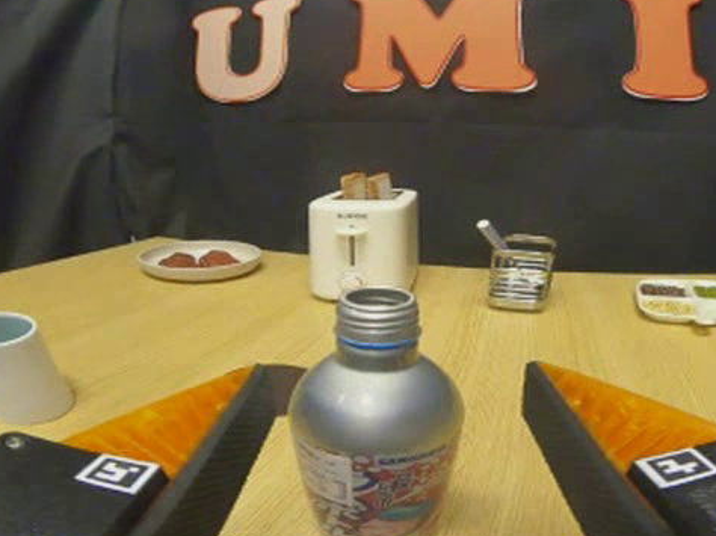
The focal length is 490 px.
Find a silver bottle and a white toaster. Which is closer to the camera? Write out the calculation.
Silver bottle: pixel (375, 447), depth ≈ 16.1 cm
White toaster: pixel (361, 242), depth ≈ 66.1 cm
Comparison: 16.1 < 66.1
Closer: silver bottle
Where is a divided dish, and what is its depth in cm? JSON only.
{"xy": [695, 302], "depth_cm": 55.0}
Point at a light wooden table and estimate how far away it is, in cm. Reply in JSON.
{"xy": [129, 349], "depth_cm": 44.5}
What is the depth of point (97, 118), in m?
1.110
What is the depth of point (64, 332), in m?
0.462
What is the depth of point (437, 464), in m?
0.174
